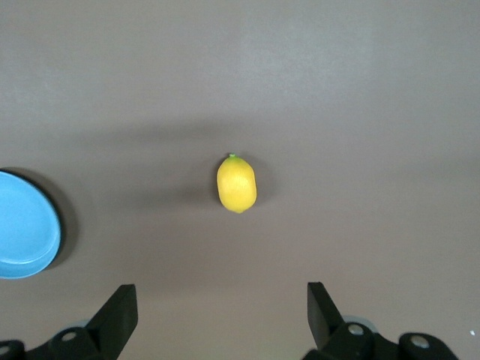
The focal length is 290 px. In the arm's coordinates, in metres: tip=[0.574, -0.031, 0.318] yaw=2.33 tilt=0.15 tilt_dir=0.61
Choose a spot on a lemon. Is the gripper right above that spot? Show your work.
Lemon: pixel (235, 175)
Going straight down, the gripper lands at: (236, 172)
Offset right in the picture ≈ -0.002 m
Offset up in the picture ≈ -0.004 m
Picture right, in the arm's axes = (cos(yaw), sin(yaw)) = (cos(2.33), sin(2.33)) = (-0.688, 0.725)
Picture up, in the arm's axes = (-sin(yaw), cos(yaw)) = (-0.725, -0.688)
Move = offset right × picture right + offset up × picture up = -0.002 × (-0.688, 0.725) + (-0.004) × (-0.725, -0.688) = (0.004, 0.001) m
Target = tip + move = (0.574, -0.031) + (0.004, 0.001) = (0.578, -0.030) m
Distance to move = √(0.004² + 0.001²) = 0.004 m
Lined up (within 0.02 m)? 0.004 < 0.02, so yes
